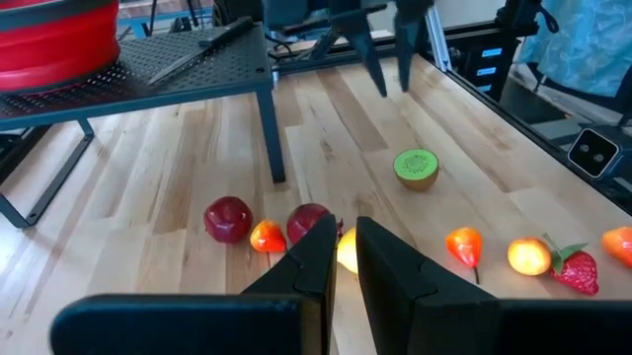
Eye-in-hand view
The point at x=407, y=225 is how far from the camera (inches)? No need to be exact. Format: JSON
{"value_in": 13}
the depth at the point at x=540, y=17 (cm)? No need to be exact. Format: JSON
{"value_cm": 71}
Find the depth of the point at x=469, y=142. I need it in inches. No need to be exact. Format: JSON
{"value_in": 17}
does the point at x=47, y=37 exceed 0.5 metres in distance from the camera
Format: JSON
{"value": false}
